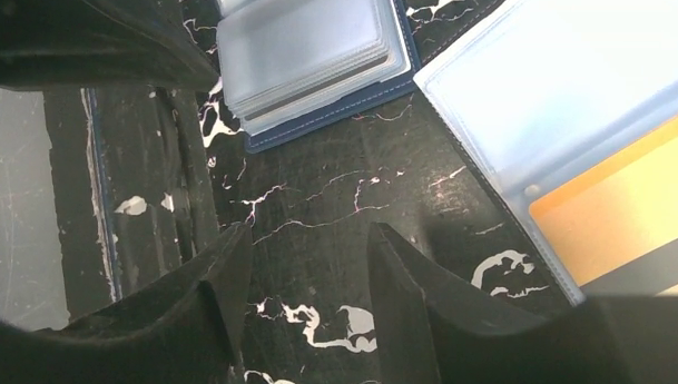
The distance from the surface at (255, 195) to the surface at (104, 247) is 13.6 cm.
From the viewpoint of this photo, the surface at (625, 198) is 17.8 cm away.
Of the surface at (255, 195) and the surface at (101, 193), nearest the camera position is the surface at (255, 195).
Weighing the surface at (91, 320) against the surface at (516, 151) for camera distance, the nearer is the surface at (91, 320).
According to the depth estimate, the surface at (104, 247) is 33.0 cm from the camera.
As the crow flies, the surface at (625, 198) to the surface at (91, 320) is 17.7 cm.
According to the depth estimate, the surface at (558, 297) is 20.0 cm from the camera.
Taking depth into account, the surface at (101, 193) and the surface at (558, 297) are 29.2 cm apart.
